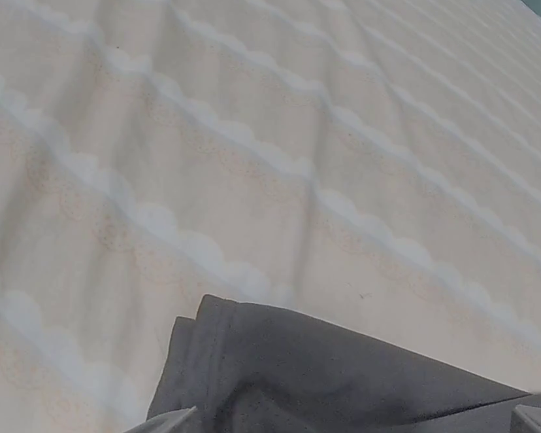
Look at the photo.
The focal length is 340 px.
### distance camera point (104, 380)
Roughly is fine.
14 centimeters

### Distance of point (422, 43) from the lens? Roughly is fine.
36 centimeters

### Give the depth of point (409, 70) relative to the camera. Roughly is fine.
31 centimeters

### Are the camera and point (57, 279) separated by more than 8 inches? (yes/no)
no

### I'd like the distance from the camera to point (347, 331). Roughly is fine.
16 centimeters

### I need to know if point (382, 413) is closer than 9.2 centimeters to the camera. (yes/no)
no

